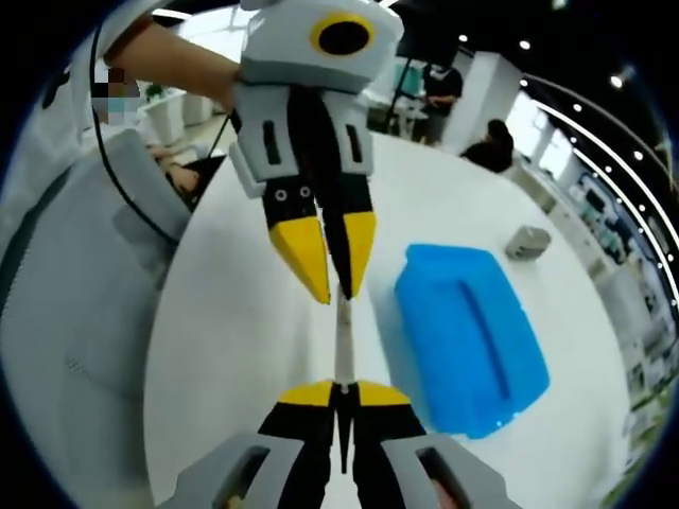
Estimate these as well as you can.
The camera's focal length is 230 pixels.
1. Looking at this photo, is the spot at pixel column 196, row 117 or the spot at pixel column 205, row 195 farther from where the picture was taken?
spot at pixel column 196, row 117
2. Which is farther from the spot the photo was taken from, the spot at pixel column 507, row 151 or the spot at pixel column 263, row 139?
spot at pixel column 507, row 151
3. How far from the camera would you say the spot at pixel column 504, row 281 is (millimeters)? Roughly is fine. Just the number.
195
